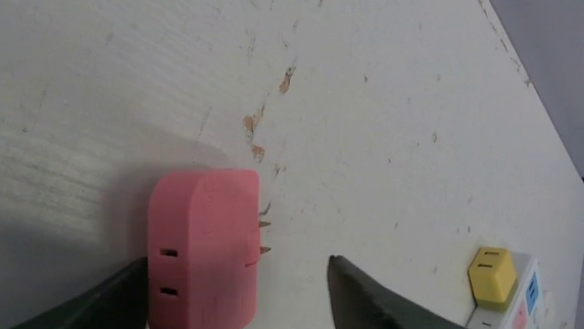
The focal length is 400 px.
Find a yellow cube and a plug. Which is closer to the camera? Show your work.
Yellow cube: pixel (492, 272), depth ≈ 35.0 cm
Plug: pixel (206, 249), depth ≈ 13.7 cm
Comparison: 13.7 < 35.0
Closer: plug
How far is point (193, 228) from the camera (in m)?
0.13
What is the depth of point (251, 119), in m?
0.18
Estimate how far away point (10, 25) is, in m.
0.12
